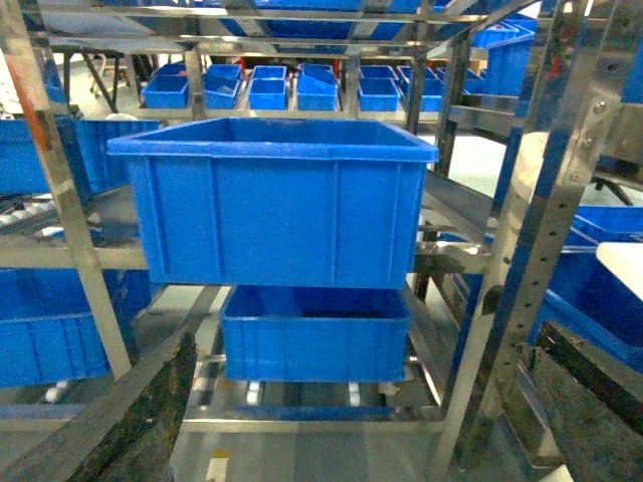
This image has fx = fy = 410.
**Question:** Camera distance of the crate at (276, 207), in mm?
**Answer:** approximately 449 millimeters

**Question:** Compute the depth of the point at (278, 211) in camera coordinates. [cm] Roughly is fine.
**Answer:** approximately 45 centimeters

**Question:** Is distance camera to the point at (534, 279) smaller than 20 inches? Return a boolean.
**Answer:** false

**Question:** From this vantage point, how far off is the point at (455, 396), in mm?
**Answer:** approximately 824 millimeters

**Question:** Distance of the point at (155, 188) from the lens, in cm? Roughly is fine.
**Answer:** approximately 44 centimeters

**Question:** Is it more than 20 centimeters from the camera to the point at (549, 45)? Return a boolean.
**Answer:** true

